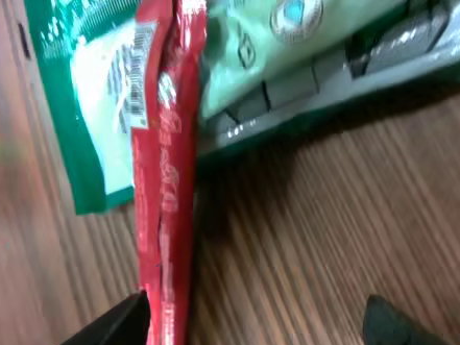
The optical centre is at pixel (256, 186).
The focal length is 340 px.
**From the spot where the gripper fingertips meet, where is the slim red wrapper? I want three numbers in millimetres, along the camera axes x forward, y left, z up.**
(6, 27, 48)

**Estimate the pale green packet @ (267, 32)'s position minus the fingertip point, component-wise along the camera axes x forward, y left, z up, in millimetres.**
(-14, -3, 72)

